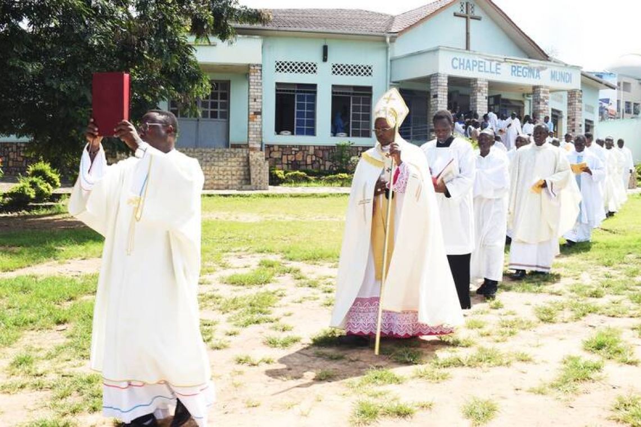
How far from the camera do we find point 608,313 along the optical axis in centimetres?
709

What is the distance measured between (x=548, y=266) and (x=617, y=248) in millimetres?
2958

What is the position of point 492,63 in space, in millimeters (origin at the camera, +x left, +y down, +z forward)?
(-6664, -5814, 27531)

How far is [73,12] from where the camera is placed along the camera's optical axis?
12242 millimetres

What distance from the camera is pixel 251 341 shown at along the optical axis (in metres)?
6.15

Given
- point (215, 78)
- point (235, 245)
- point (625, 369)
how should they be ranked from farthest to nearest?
point (215, 78), point (235, 245), point (625, 369)

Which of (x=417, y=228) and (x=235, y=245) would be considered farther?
(x=235, y=245)

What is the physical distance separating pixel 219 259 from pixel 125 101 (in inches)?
248

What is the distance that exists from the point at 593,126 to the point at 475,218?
106ft

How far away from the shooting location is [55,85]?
12000 mm

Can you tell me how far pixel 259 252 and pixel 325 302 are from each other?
353 centimetres

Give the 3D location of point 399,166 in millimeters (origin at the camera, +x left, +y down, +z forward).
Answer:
(-664, -394, 5961)

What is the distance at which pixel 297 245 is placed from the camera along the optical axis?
1167cm

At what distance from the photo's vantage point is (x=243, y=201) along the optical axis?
1952 cm

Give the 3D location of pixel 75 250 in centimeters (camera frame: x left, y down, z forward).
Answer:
(378, 57, 1094)

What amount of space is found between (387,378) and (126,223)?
7.09 feet

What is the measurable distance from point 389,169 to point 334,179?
1940 centimetres

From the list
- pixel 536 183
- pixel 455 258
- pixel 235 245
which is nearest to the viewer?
pixel 455 258

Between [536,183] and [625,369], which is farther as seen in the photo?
[536,183]

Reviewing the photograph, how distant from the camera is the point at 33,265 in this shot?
972 centimetres

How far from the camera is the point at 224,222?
14.5 metres

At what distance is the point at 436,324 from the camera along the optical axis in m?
5.85

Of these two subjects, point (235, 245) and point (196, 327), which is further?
point (235, 245)
